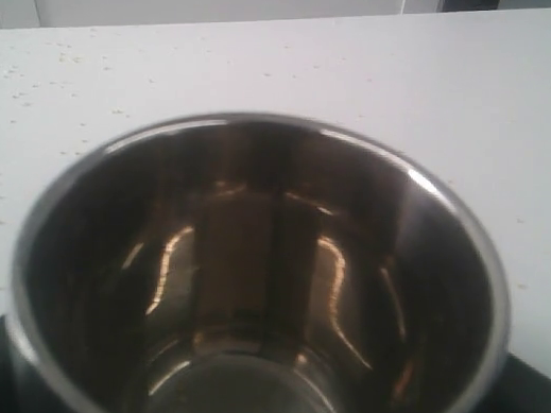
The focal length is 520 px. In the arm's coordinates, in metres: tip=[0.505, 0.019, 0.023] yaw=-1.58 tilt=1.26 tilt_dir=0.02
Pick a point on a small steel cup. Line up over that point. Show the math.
Small steel cup: pixel (254, 305)
Where the gripper would land: (248, 398)
Error right in the picture ≈ 0.004 m
Error up in the picture ≈ -0.009 m (as if seen from straight overhead; perspective puts the point's pixel above the landing spot)
Picture right, in the arm's axes = (cos(yaw), sin(yaw)) = (cos(-1.58), sin(-1.58)) = (-0.009, -1.000)
Picture up, in the arm's axes = (-sin(yaw), cos(yaw)) = (1.000, -0.009)
Move = error right × picture right + error up × picture up = 0.004 × (-0.009, -1.000) + (-0.009) × (1.000, -0.009) = (-0.009, -0.004) m
Goal = tip + move = (0.505, 0.019) + (-0.009, -0.004) = (0.496, 0.015) m
Distance to move = √((-0.009)² + (-0.004)²) = 0.010 m
Already lined up (within 0.02 m)? 0.010 < 0.02, so yes
